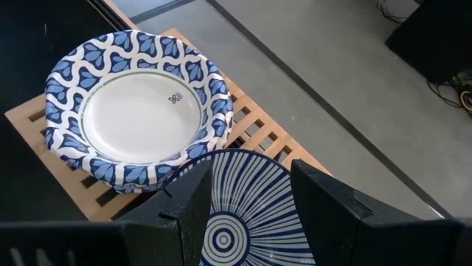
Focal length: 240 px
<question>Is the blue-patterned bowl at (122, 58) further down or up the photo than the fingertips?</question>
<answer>Up.</answer>
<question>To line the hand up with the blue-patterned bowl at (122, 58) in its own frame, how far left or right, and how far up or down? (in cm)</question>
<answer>Left: 14.8 centimetres and up: 3.8 centimetres.</answer>
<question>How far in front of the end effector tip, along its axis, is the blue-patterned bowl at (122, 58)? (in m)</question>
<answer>Approx. 0.206 metres.</answer>
